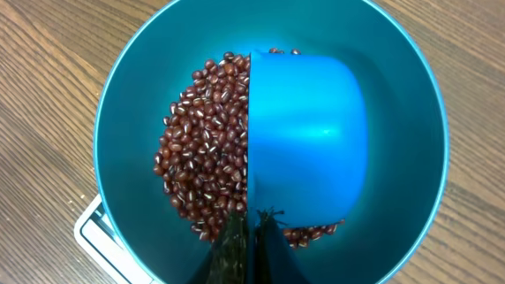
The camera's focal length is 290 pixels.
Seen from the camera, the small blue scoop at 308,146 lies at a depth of 10 cm.
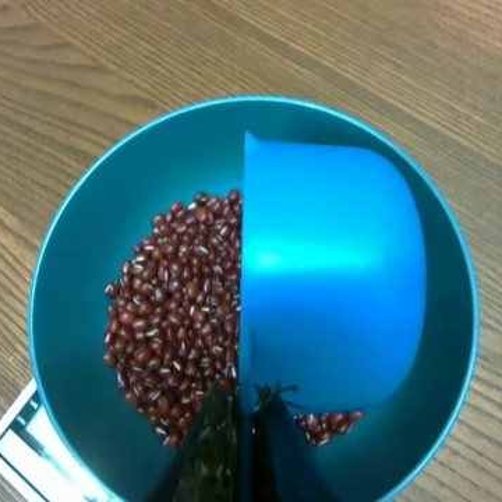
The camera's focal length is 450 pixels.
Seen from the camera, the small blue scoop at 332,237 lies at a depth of 11 cm.
